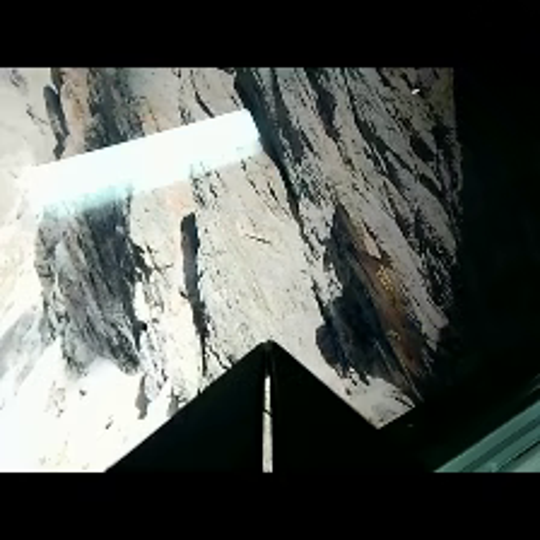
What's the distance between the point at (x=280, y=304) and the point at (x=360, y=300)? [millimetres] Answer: ~90 millimeters
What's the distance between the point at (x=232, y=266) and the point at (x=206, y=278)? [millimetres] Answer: ~30 millimeters
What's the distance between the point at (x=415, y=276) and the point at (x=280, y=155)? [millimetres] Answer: ~196 millimeters
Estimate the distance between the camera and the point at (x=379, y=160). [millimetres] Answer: ~636 millimeters
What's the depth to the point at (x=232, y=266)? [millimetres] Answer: ~564 millimeters
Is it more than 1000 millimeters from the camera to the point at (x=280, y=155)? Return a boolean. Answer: false
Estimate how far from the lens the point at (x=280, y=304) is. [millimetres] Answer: ~574 millimeters
